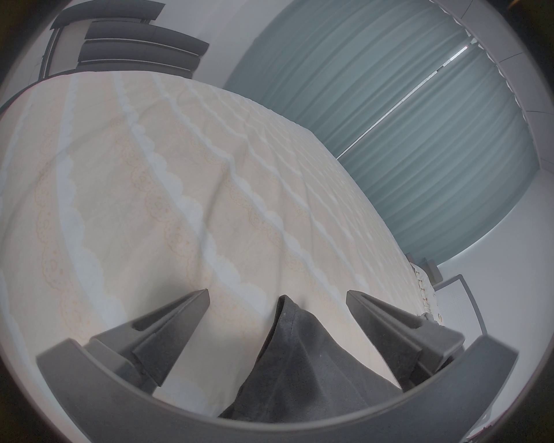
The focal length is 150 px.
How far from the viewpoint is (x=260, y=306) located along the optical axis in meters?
0.100

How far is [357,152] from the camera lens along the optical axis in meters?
1.216

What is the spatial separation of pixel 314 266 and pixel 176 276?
0.138 m

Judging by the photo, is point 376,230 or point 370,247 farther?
point 376,230

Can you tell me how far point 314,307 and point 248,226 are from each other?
0.101 meters

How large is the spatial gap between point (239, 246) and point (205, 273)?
0.036m

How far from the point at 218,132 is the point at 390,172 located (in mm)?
1517

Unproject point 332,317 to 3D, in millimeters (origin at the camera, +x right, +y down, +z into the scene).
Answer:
(60, 103, 138)

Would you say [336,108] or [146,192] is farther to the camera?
[336,108]

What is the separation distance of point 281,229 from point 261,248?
0.039 metres

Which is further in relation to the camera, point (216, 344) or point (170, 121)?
point (170, 121)

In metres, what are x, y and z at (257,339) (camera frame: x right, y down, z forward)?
(-0.013, 0.079, 0.084)

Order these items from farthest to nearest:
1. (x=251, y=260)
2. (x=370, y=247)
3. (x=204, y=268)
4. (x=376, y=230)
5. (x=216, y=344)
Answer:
1. (x=376, y=230)
2. (x=370, y=247)
3. (x=251, y=260)
4. (x=204, y=268)
5. (x=216, y=344)

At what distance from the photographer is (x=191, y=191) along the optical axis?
0.372 feet

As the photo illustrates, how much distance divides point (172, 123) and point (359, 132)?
1.503m

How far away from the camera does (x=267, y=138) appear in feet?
1.000

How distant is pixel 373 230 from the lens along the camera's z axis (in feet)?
1.641

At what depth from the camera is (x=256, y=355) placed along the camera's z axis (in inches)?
3.06

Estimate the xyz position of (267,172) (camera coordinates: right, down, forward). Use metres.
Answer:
(-0.014, -0.072, 0.211)

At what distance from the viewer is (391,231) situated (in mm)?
1344

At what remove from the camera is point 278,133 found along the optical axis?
1.277 ft

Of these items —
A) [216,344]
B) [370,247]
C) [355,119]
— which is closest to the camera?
[216,344]

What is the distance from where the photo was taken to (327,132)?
1269 mm
